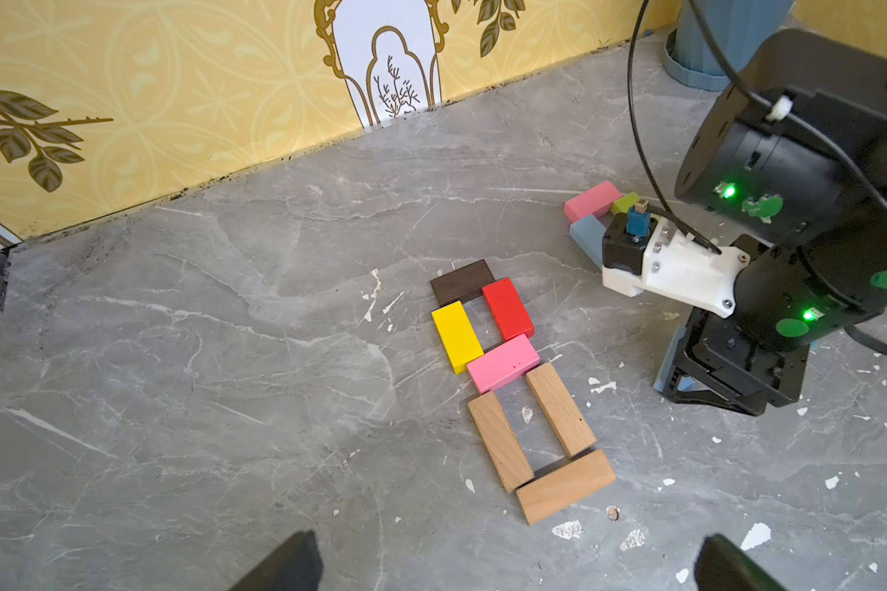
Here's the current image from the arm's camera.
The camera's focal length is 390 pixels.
The lateral correction needed for the pink block located at (515, 356) is to the right.
The side of the gripper that the yellow block located at (453, 323) is on is the left.
With respect to the gripper tips, the lateral displacement of the dark brown block located at (460, 284) is 39 mm left.
The sideways correction needed to align the end effector with the red block located at (503, 298) is 3 mm right.
